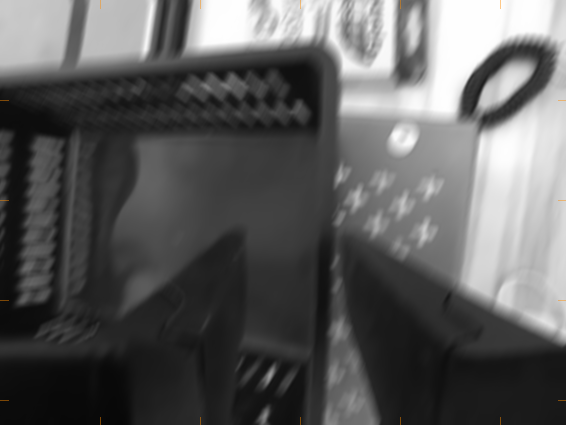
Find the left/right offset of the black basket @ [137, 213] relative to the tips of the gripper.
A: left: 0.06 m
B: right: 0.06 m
A

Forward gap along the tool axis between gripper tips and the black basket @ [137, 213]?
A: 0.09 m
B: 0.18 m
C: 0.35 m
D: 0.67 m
A

